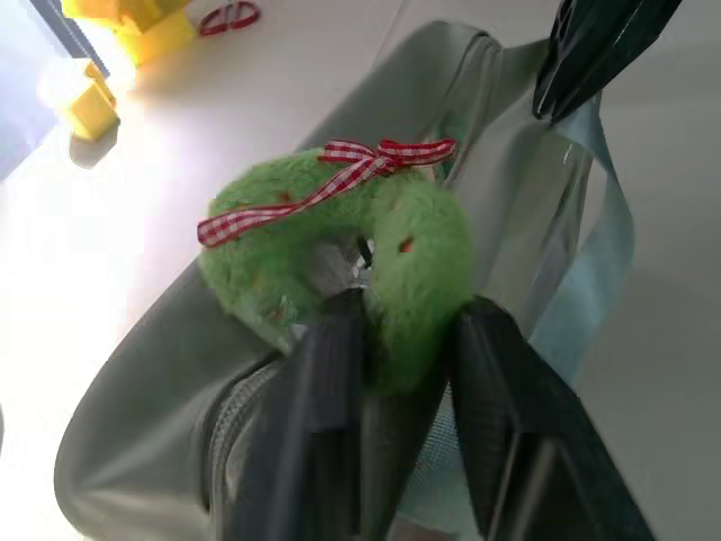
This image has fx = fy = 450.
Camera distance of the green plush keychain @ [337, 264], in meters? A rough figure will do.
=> ~0.11 meters.
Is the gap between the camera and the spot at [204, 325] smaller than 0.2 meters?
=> Yes.
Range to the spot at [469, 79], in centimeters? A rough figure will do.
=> ~16 centimeters.
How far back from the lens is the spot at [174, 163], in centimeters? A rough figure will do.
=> ~43 centimeters.
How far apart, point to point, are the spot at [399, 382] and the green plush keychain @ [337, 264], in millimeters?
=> ~38 millimeters.
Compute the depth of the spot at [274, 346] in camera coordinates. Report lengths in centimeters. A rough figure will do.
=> ~11 centimeters.
